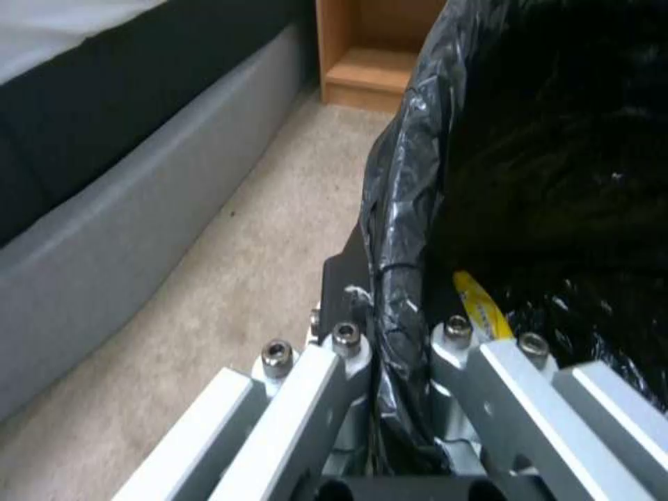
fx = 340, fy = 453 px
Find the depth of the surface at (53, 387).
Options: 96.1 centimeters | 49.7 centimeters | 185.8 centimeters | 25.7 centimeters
49.7 centimeters
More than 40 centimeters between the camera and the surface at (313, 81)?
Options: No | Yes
Yes
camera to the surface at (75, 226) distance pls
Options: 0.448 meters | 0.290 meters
0.448 meters
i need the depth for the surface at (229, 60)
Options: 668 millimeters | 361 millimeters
668 millimeters
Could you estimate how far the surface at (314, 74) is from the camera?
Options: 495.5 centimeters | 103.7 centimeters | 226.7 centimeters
103.7 centimeters
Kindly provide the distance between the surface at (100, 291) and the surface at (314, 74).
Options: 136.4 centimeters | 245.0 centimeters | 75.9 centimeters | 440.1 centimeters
75.9 centimeters
